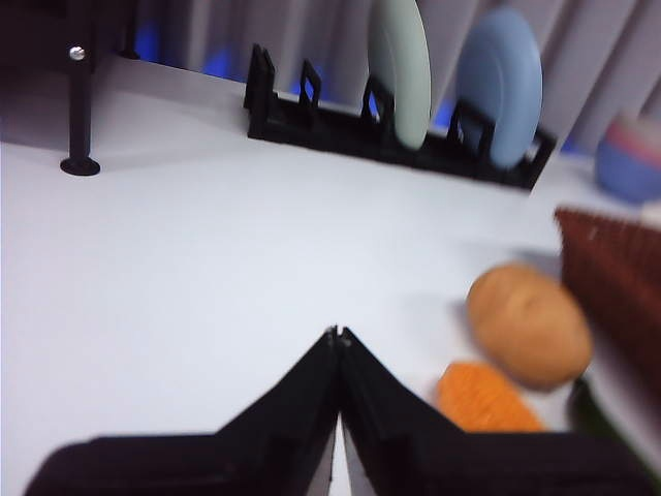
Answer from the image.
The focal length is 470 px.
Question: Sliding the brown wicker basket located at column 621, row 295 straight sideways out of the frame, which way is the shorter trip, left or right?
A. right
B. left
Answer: A.

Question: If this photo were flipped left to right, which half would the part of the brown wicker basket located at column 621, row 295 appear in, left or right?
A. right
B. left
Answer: B.

